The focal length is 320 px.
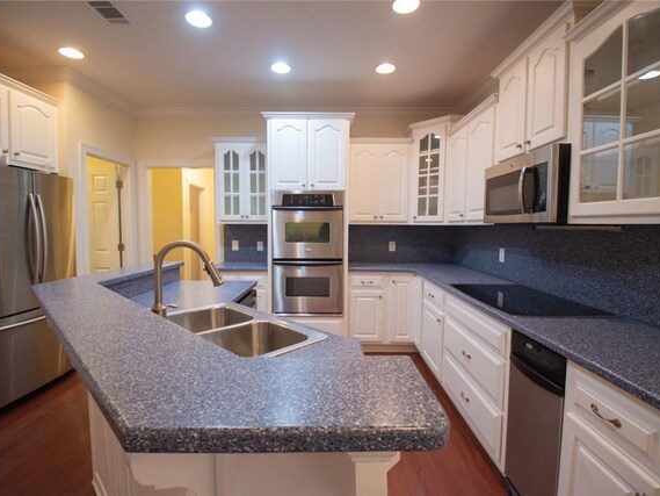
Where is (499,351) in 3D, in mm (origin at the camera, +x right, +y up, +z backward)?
(874, -534, -1668)

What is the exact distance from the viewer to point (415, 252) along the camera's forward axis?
3.76 meters

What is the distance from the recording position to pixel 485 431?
182cm

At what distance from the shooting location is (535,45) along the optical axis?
1.76 metres

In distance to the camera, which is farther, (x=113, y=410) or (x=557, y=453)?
(x=557, y=453)

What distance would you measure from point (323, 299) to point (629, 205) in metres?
2.35

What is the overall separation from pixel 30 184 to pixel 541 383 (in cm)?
339

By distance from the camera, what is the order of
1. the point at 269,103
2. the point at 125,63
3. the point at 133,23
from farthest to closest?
the point at 269,103
the point at 125,63
the point at 133,23

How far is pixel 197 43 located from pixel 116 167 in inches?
80.4

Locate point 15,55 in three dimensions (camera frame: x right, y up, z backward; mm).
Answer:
(-2538, 1554, -2525)

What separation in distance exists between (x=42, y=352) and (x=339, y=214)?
2.66 metres

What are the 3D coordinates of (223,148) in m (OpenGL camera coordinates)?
(-1.16, 1.08, -3.44)

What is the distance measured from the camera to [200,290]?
1993mm

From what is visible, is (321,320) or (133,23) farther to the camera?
(321,320)

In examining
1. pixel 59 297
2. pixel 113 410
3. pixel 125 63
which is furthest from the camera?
pixel 125 63

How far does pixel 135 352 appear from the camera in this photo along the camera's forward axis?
691mm

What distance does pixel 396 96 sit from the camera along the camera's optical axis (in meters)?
3.31

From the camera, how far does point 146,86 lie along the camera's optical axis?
10.1 ft

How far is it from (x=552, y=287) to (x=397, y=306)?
56.9 inches

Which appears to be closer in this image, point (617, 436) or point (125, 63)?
point (617, 436)

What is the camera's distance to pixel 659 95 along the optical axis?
3.84 feet

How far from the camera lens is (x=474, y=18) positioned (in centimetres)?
203

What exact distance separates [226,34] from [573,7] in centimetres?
201
